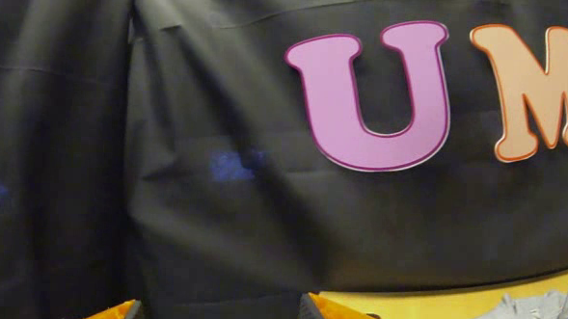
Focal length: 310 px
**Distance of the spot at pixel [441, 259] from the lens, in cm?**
The camera is 59.1 cm from the spot at pixel [441, 259].

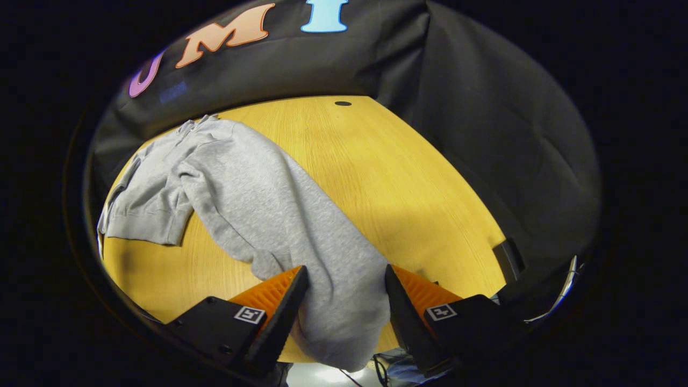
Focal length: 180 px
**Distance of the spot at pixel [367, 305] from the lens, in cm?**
The camera is 12.3 cm from the spot at pixel [367, 305].

